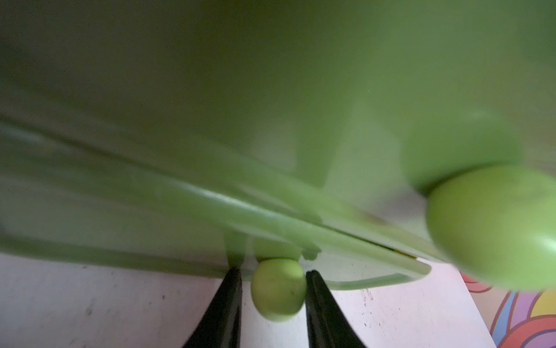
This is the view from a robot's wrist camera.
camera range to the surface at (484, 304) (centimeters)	44
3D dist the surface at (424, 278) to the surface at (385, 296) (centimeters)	14
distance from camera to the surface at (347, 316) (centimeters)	16
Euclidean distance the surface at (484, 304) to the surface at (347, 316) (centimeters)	52
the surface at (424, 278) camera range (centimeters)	29
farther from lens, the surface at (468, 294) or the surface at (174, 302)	surface at (468, 294)
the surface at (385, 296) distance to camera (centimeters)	21
